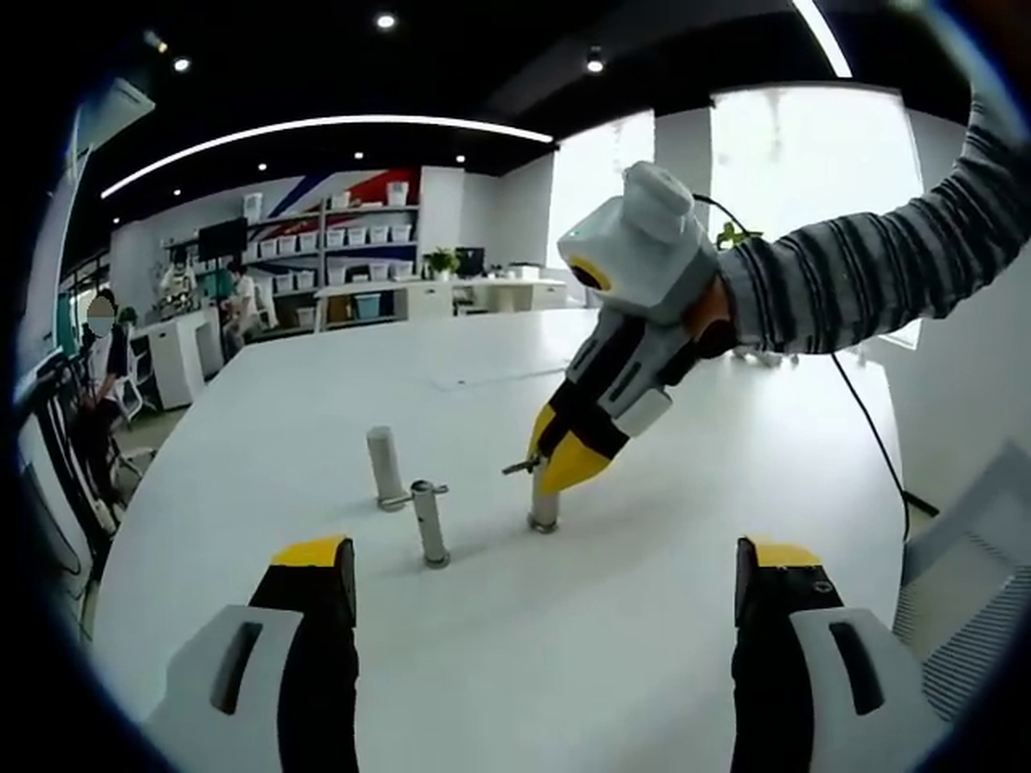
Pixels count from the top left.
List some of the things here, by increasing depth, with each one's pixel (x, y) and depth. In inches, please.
green potted plant: [442, 263]; 123.9 in
white storage bin: [282, 284]; 145.8 in
white storage bin: [305, 279]; 152.9 in
white storage bin: [305, 316]; 154.0 in
blue storage bin: [368, 306]; 160.7 in
white storage bin: [397, 192]; 168.9 in
white storage bin: [398, 232]; 173.7 in

